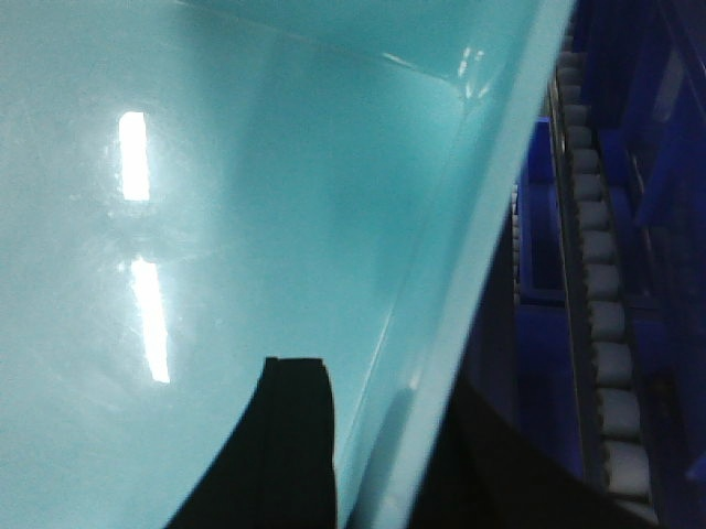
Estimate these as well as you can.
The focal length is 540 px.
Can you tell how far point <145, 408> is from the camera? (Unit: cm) about 18.4 cm
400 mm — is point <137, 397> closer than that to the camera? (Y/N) Y
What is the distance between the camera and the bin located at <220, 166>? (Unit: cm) about 19.5 cm
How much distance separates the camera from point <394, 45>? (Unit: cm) about 19.9 cm
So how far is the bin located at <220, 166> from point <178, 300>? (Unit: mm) about 49 mm
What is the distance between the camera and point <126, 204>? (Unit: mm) about 192 mm
